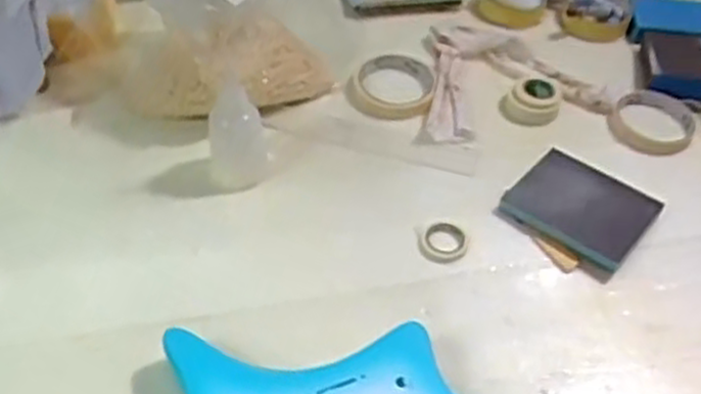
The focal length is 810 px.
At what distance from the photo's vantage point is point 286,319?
683 millimetres

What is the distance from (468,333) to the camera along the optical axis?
673mm

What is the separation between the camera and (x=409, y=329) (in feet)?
2.014

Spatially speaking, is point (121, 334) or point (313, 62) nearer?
point (121, 334)

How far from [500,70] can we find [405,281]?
27.9 centimetres

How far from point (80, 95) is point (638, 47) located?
1.943 feet

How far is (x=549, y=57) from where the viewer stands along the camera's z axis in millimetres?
852

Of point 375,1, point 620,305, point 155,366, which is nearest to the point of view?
point 155,366

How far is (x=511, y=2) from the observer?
88.3 centimetres

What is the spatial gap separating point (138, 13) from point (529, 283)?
0.532 meters

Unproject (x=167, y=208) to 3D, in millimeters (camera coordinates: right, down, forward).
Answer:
(-169, 10, 750)

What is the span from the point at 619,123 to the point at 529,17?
169 mm

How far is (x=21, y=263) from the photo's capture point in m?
0.705

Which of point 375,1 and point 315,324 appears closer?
point 315,324

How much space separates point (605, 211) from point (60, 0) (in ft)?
1.929

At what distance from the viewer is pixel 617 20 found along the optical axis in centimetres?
89.3

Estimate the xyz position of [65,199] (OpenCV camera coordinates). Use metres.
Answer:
(-0.263, 0.002, 0.752)

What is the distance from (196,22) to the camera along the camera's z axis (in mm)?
764

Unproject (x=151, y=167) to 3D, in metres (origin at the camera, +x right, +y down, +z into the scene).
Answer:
(-0.193, -0.029, 0.790)

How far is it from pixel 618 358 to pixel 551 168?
0.192 meters

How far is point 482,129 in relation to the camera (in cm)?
80.9

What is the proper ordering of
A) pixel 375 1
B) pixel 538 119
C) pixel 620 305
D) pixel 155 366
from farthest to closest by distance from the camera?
pixel 375 1 > pixel 538 119 > pixel 620 305 > pixel 155 366

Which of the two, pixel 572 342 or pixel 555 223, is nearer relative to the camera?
pixel 572 342
